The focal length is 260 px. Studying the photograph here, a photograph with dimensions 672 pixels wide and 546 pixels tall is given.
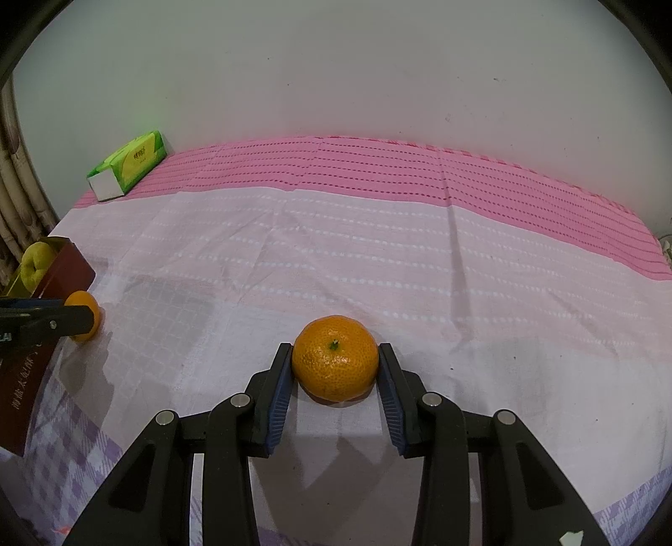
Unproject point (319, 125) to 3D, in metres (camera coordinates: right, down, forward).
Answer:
(-0.020, -0.218, 0.306)

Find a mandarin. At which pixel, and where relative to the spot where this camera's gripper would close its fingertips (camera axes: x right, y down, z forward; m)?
(335,357), offset (-0.001, -0.008, -0.031)

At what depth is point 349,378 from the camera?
0.319 ft

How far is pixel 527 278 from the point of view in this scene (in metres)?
0.15

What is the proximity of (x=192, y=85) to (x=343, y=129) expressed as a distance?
25.7cm

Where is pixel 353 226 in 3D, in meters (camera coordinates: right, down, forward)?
(0.014, -0.044, 0.192)

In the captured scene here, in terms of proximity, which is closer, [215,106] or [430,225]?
[430,225]

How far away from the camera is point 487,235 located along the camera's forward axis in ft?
0.59

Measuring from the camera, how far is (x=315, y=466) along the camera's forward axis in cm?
9.2

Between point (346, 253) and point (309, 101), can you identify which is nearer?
point (346, 253)

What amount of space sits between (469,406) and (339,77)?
356 mm

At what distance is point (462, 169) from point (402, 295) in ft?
0.68

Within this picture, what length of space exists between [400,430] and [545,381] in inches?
4.08

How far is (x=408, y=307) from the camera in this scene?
143 millimetres

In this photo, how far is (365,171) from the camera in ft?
0.82

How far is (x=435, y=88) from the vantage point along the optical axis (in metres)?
0.23

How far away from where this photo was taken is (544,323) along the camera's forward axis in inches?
4.97

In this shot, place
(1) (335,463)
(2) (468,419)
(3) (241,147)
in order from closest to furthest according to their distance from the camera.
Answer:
(2) (468,419) < (1) (335,463) < (3) (241,147)
